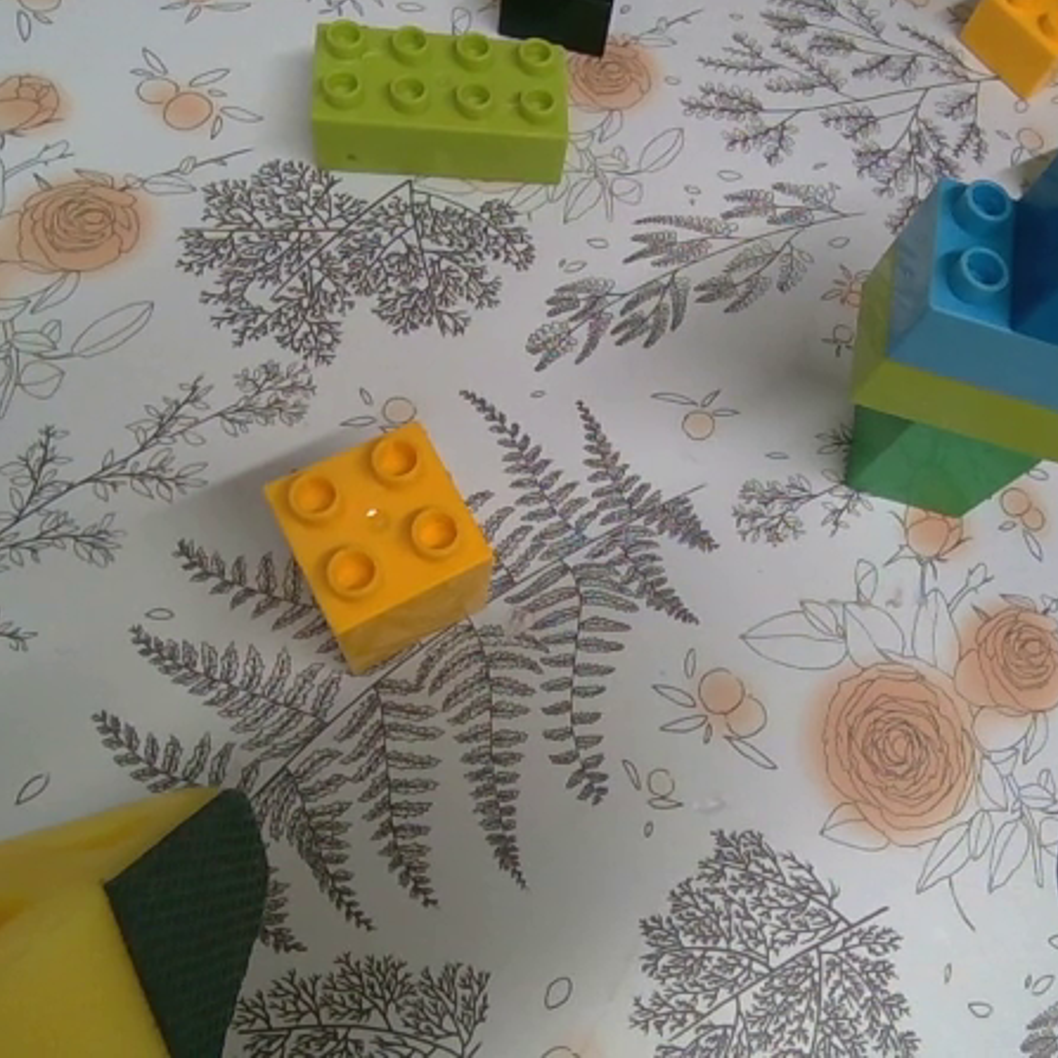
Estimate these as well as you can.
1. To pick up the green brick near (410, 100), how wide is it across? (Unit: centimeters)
3.5 centimeters.
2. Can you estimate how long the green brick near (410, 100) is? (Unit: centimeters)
6.3 centimeters.
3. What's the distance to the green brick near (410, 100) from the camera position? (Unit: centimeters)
22.7 centimeters.
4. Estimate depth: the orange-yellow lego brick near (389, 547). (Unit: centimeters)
16.8 centimeters.
